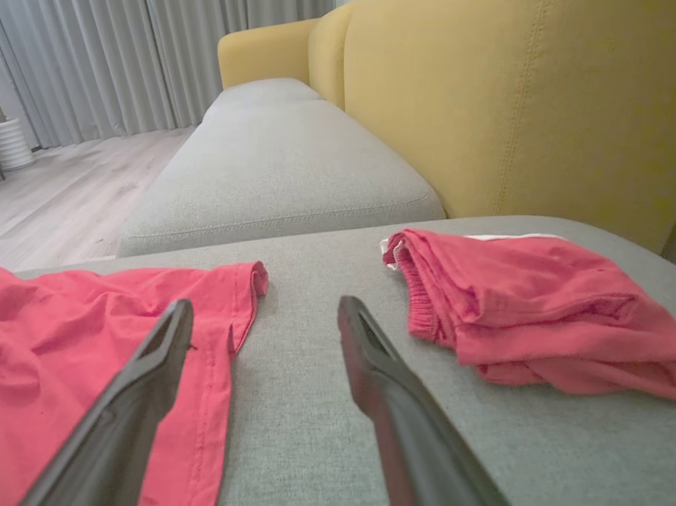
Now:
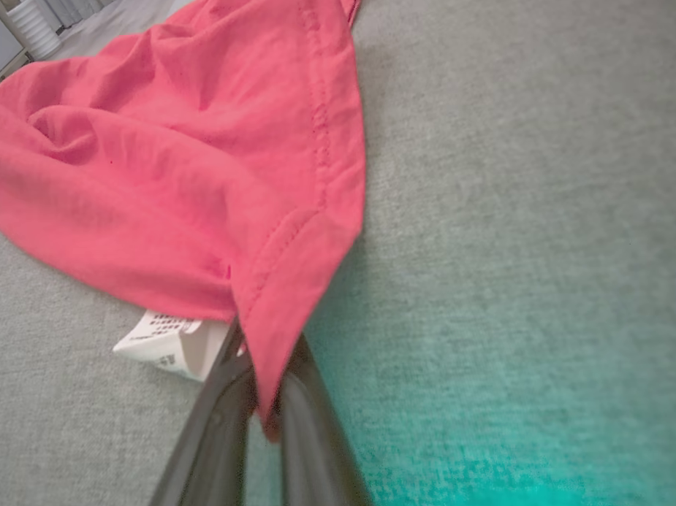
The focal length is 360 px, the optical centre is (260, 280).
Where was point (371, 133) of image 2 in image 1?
[232, 454]
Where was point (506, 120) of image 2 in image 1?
[306, 471]
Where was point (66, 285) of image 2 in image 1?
out of view
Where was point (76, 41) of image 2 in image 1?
[48, 163]
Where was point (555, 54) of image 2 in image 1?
[344, 421]
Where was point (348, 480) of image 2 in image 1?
out of view
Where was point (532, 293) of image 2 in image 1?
out of view
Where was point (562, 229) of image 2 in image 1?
out of view
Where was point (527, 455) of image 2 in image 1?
out of view
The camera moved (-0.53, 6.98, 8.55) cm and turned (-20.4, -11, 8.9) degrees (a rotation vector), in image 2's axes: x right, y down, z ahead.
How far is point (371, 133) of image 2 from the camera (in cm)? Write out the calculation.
Same point in image 1: (232, 454)
Lens distortion: small
With the camera's turn undone = (232, 454) rotated by (20.4, 11, -8.9) degrees = (317, 312)
Disparity in y = 312 - 133 = 179 px
Pixels from centre = 312 - 280 = 32 px
Depth = (focal length · move down - pixels from centre · move ahead) / disparity = (360 · 6.98 - 32 · 8.55) / 179 = (2512.8 - 273.6) / 179 = 2239.2 / 179 = 12.5 cm
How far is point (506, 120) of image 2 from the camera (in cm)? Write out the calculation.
Same point in image 1: (306, 471)
Lens distortion: small
With the camera's turn undone = (306, 471) rotated by (20.4, 11, -8.9) degrees = (388, 319)
Disparity in y = 319 - 120 = 199 px
Pixels from centre = 319 - 280 = 39 px
Depth = (focal length · move down - pixels from centre · move ahead) / disparity = (360 · 6.98 - 39 · 8.55) / 199 = (2512.8 - 333.45) / 199 = 2179.35 / 199 = 11.0 cm
